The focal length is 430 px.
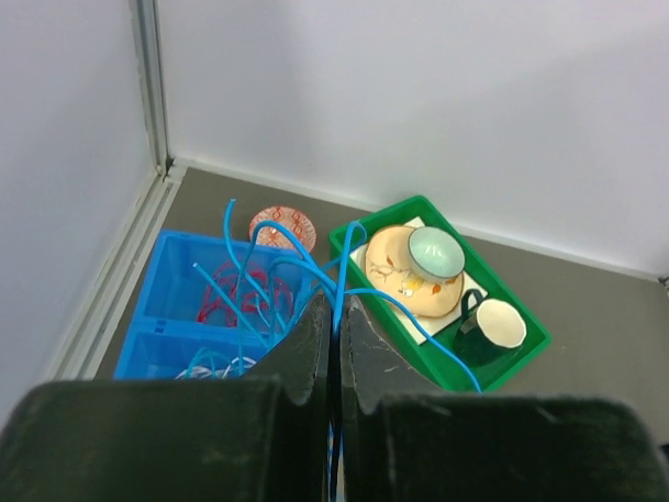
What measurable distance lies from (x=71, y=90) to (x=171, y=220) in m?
0.29

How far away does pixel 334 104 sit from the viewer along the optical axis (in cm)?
75.6

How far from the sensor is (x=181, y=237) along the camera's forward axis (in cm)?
63.8

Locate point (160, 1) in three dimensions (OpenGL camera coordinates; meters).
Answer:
(-0.265, 0.380, -0.646)

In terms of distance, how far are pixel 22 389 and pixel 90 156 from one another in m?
0.33

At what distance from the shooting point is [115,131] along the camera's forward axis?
2.207 ft

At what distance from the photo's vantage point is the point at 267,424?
0.124ft

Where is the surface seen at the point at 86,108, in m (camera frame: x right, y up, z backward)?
(-0.333, 0.191, -0.569)

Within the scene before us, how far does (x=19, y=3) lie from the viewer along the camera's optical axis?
16.15 inches

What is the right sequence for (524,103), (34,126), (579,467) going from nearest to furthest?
1. (579,467)
2. (34,126)
3. (524,103)

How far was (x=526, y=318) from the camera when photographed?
77.0 centimetres

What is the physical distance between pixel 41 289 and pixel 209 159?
423 millimetres

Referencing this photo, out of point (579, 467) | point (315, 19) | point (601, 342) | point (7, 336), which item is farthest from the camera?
point (601, 342)

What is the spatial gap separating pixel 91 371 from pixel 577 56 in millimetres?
861

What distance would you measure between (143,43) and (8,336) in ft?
1.54

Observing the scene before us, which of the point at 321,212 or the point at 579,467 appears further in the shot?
the point at 321,212

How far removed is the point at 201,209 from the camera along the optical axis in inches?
32.07

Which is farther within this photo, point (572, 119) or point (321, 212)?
point (321, 212)

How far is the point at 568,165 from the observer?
2.634 ft

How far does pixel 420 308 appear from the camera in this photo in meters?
0.77

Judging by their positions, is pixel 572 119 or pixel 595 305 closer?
pixel 572 119

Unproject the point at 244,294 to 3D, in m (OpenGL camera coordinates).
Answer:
(-0.151, -0.074, -0.722)

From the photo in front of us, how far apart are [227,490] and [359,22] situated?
2.334 ft
